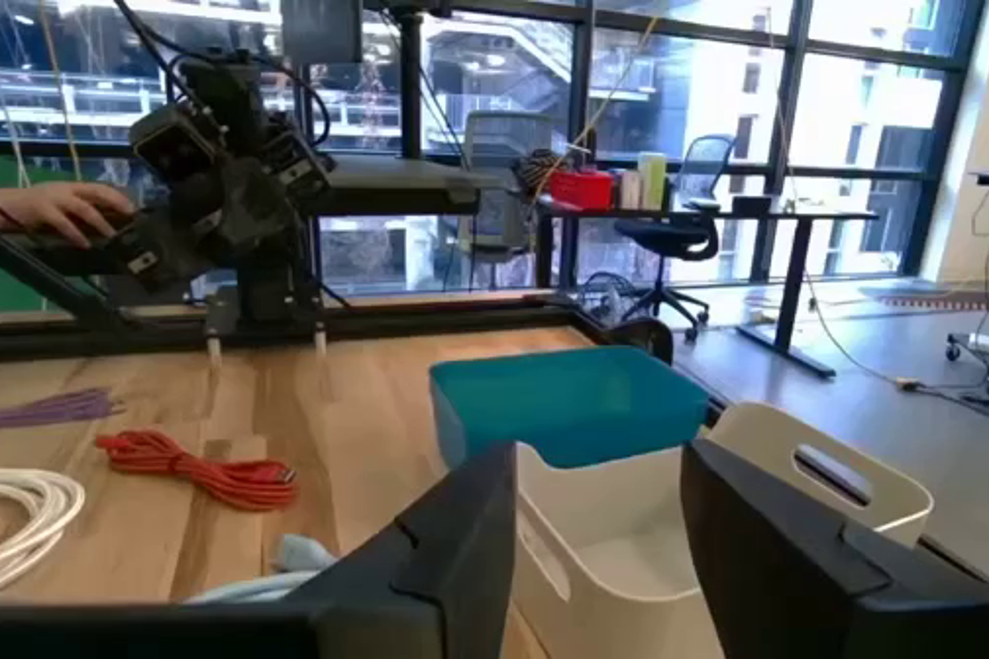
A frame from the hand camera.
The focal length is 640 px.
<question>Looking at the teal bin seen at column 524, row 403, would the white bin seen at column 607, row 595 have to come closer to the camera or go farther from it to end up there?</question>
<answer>farther</answer>
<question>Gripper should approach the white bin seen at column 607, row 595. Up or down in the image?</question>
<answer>down</answer>
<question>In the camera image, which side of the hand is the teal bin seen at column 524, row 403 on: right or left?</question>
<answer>left</answer>
